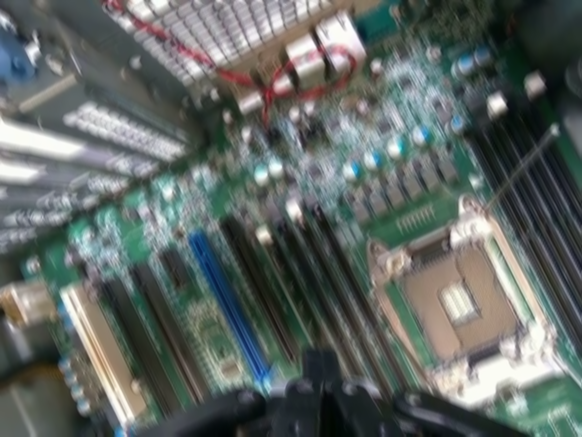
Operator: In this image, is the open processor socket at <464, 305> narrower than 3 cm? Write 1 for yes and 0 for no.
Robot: 0
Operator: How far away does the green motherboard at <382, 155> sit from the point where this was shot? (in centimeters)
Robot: 20.2 cm.
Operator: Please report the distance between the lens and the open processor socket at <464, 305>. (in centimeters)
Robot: The open processor socket at <464, 305> sits about 19.8 cm away.
